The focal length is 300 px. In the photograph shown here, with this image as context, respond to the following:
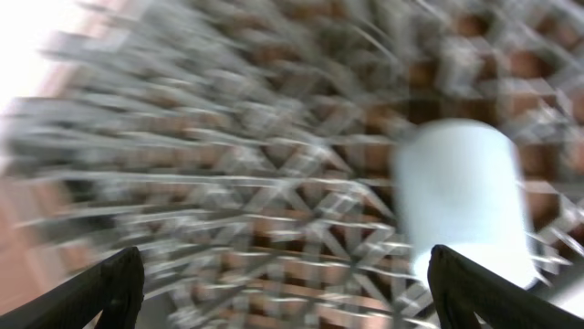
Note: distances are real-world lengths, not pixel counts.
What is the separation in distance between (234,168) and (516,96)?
260mm

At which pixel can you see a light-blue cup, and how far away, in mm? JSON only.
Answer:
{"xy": [465, 196], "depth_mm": 177}

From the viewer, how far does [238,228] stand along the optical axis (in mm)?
314

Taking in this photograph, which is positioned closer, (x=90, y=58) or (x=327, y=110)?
(x=327, y=110)

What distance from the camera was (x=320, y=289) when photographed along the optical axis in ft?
0.912

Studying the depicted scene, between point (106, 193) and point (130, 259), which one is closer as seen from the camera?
point (130, 259)

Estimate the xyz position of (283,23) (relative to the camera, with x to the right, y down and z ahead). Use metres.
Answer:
(-0.006, -0.145, 0.306)

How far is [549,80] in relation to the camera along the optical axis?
0.729 feet

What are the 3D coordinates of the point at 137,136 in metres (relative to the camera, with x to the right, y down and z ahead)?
(-0.192, -0.033, 0.372)

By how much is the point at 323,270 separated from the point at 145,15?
1.095ft

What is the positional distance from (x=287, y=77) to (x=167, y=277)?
26.3 cm

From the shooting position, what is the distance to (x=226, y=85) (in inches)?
12.94

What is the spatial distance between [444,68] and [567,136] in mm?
101

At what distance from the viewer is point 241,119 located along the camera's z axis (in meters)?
0.321

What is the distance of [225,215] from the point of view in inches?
12.57

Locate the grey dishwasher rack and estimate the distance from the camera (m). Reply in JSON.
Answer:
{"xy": [229, 137], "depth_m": 0.324}

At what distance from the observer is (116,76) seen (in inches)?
14.30

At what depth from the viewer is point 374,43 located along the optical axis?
0.271 m

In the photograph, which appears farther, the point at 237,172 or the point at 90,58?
the point at 90,58
